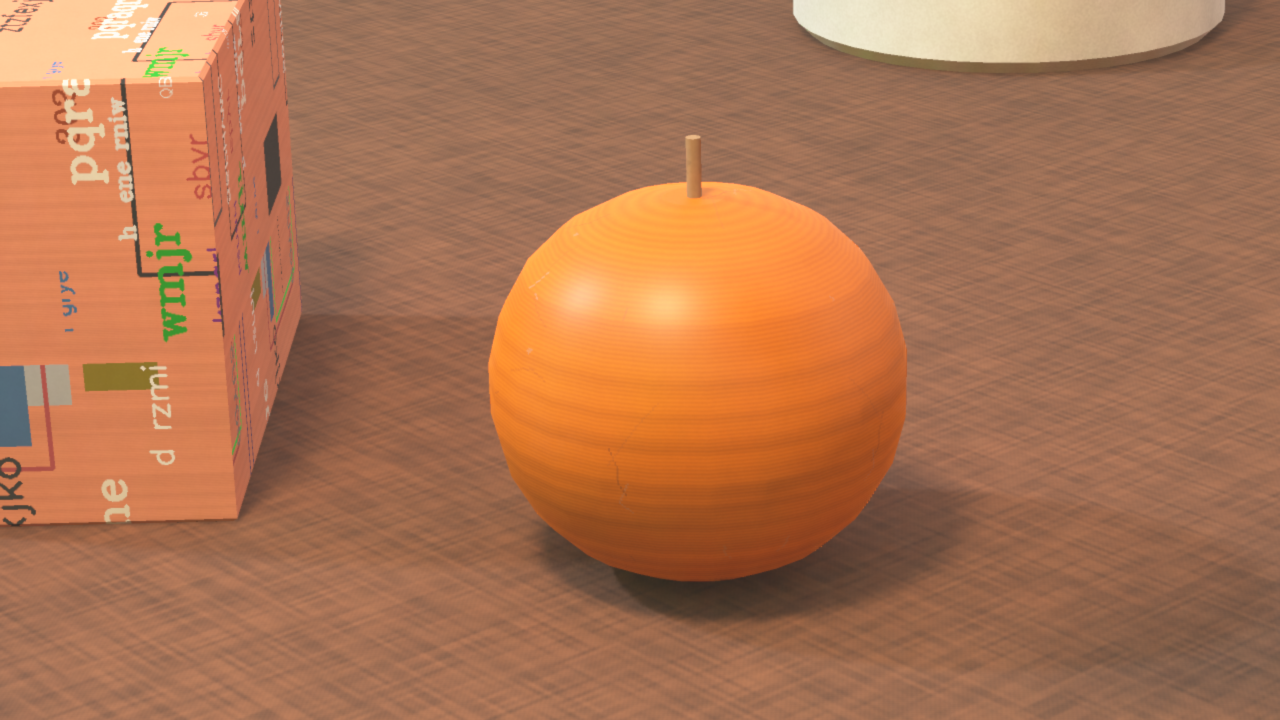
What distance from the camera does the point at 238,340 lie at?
0.545 meters

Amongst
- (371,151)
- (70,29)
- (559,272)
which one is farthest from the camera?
(371,151)

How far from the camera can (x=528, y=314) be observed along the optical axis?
0.489 meters

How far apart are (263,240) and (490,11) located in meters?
0.327

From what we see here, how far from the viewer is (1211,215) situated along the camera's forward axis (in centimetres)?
69.2

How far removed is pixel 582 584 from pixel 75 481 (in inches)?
3.79

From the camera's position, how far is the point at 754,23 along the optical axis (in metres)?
0.876

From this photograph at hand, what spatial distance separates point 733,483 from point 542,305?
0.043m

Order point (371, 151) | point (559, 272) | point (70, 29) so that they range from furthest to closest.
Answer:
point (371, 151) → point (70, 29) → point (559, 272)

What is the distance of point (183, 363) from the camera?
1.730 ft

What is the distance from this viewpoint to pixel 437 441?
1.877ft

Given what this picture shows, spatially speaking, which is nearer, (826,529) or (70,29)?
(826,529)

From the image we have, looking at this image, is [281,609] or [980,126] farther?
[980,126]

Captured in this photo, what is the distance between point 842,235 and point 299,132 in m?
0.307

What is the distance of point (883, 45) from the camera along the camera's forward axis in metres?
0.823

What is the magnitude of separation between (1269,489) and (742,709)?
0.127m

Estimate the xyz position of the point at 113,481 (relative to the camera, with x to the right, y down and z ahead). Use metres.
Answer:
(-0.094, 0.022, 0.535)

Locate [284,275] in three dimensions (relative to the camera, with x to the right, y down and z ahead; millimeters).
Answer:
(-73, -17, 615)

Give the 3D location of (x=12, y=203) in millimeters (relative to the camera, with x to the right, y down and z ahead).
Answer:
(-108, -27, 517)

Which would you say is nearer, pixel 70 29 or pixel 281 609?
pixel 281 609

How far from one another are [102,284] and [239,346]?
0.033 m

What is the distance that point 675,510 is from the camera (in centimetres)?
47.9

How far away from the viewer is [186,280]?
0.522m
